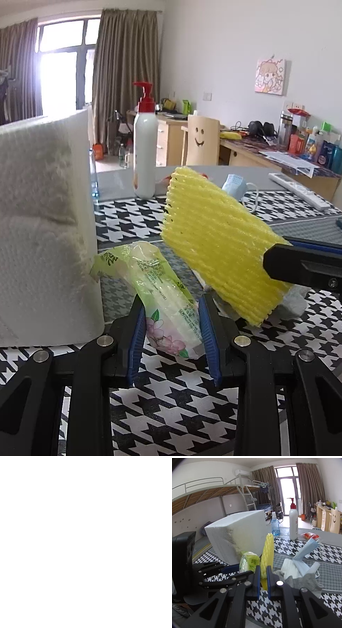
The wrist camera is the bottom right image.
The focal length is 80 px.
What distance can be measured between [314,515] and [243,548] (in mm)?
3066

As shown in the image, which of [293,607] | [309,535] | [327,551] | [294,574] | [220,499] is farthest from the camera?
[220,499]

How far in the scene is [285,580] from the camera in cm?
17.3

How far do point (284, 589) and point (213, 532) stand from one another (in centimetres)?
24.3

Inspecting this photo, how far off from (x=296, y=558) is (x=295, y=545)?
120 millimetres

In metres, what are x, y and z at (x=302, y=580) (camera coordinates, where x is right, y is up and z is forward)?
(0.103, -0.084, 0.146)

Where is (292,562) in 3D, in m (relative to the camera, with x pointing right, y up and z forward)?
(0.111, -0.061, 0.234)

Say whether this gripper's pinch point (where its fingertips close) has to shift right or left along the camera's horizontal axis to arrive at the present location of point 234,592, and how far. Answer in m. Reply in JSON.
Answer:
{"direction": "left", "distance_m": 0.033}

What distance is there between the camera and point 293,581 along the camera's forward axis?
0.518 ft

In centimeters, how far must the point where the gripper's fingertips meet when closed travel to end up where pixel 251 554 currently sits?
7.2

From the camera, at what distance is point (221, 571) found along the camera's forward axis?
0.16 meters

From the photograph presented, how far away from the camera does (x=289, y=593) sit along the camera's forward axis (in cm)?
5.6

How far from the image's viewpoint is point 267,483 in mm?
2670

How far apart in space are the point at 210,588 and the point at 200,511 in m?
2.49

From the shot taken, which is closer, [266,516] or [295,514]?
[295,514]

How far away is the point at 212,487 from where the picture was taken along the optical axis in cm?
109.4

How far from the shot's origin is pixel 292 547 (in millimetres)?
314

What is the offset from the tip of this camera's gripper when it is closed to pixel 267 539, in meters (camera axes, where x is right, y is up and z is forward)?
(0.012, 0.049, 0.047)

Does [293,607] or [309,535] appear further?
[309,535]

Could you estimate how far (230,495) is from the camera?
258.2cm

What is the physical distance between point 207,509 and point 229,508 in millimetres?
896

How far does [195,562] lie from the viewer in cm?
35.8

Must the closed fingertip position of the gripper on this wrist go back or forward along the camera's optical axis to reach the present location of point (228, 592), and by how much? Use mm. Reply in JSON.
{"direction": "back", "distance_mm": 62}

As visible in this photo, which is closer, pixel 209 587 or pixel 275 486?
pixel 209 587

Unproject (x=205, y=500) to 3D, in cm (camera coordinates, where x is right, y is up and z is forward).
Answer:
(-158.3, 130.8, 181.3)

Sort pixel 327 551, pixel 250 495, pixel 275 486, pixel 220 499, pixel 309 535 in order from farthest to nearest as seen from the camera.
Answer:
1. pixel 275 486
2. pixel 220 499
3. pixel 250 495
4. pixel 309 535
5. pixel 327 551

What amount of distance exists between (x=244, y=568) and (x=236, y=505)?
326.7 cm
